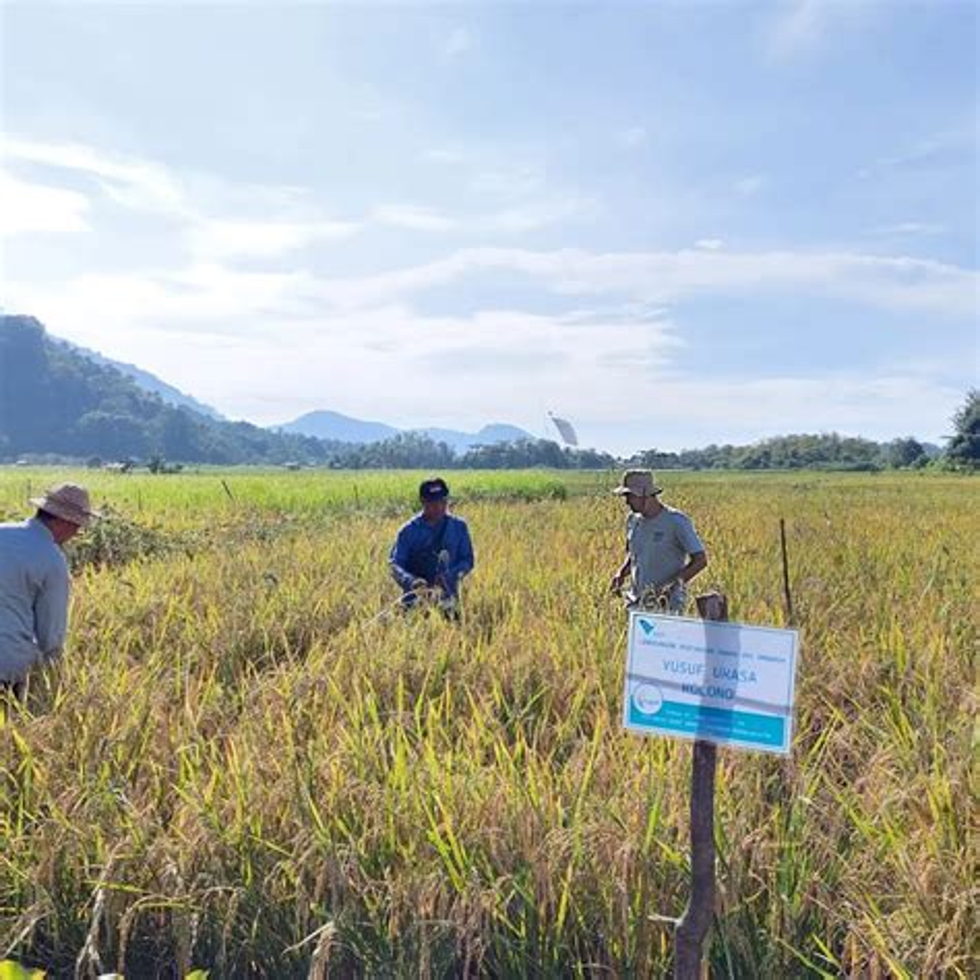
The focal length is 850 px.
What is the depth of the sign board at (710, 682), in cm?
168.6
